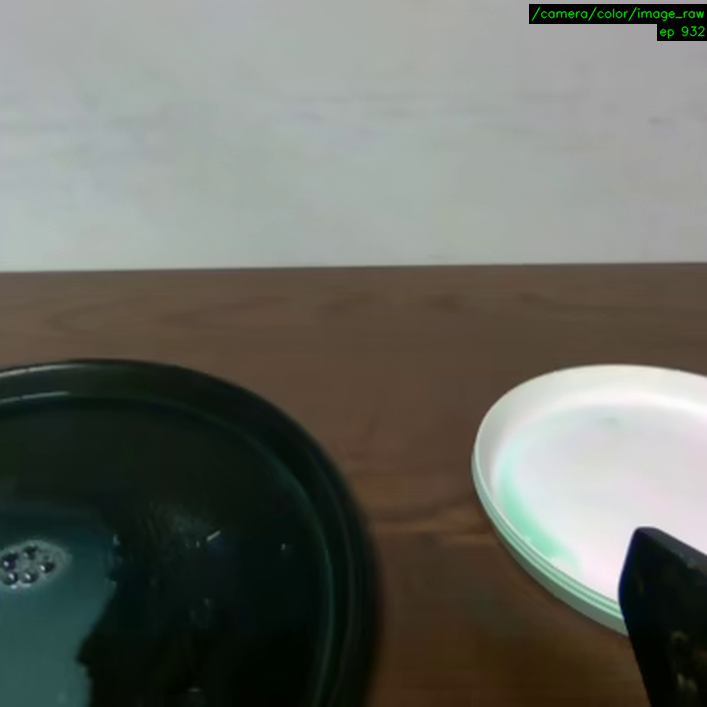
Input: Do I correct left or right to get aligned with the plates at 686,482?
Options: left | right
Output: right
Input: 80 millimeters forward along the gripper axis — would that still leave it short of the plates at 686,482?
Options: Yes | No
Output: Yes
